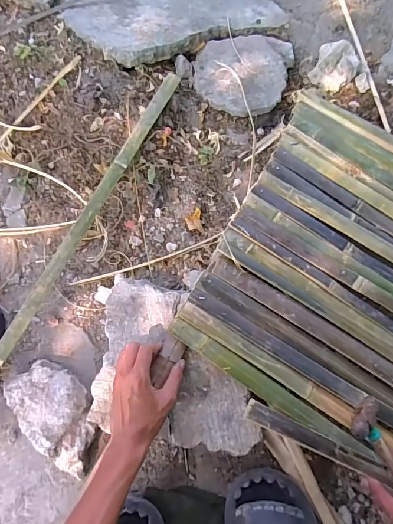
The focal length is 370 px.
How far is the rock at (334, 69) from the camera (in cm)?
78.1
